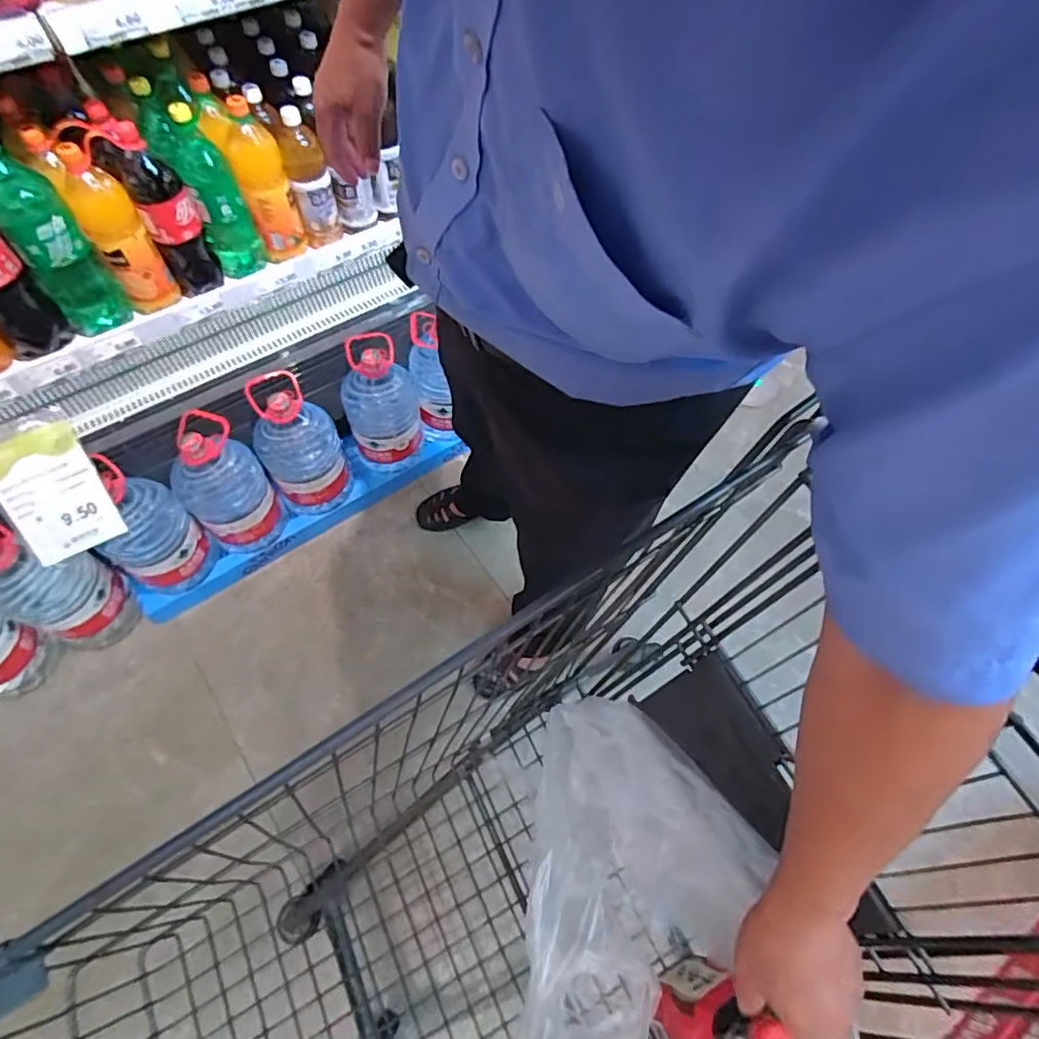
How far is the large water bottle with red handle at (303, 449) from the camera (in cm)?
119.5
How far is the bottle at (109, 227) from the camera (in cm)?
98.7
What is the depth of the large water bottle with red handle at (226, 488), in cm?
115.8
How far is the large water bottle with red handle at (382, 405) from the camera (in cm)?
125.4
